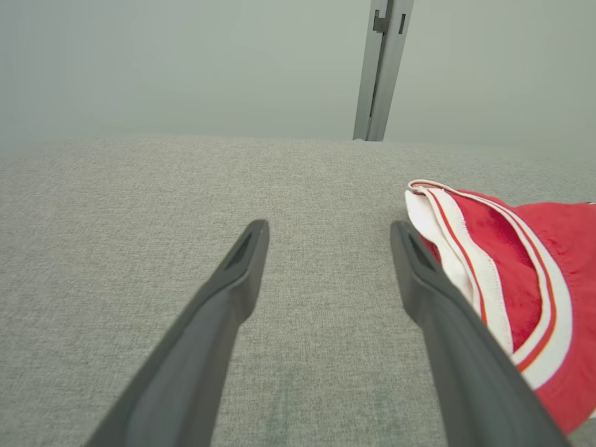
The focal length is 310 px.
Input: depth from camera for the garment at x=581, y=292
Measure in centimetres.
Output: I'd say 16.4cm.
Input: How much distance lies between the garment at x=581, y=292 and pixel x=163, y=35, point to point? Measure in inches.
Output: Best guess: 26.7in.
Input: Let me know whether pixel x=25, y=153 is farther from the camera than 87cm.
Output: no
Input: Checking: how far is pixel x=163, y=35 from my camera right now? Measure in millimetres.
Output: 545mm from the camera.
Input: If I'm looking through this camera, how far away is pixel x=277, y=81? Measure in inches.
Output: Roughly 23.7in.
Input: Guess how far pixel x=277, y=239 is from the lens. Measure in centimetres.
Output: About 23.3cm from the camera.
